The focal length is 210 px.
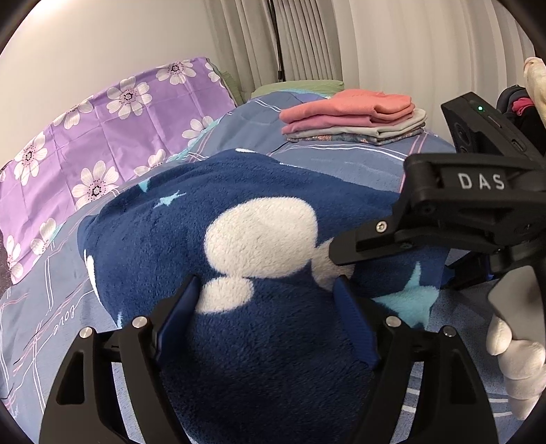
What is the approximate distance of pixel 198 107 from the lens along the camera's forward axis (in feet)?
3.18

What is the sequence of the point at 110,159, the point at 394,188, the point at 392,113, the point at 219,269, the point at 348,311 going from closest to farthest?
the point at 348,311
the point at 219,269
the point at 394,188
the point at 392,113
the point at 110,159

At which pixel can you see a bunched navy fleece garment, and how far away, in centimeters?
(259, 248), 11.7 centimeters

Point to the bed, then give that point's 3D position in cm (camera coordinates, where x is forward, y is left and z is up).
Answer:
[341,161], at (30.3, -10.4, 9.1)

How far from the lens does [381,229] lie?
0.282ft

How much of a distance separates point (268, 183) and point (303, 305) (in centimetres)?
9.2

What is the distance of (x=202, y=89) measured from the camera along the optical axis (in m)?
0.98

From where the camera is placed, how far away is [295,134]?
0.51m

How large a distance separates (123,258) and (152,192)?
0.265 feet

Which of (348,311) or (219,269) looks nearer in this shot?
(348,311)

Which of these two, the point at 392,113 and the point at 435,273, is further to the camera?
the point at 392,113

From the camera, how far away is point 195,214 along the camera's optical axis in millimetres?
135

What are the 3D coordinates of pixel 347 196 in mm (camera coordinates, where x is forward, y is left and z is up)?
(141, -51, 17)

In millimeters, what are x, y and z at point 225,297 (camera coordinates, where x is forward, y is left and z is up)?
(103, 24, -39)

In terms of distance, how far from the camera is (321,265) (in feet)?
0.38

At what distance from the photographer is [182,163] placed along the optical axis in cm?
67.1

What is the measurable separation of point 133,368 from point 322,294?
95 mm

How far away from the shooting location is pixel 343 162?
29.4 cm

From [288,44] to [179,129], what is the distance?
0.78 meters
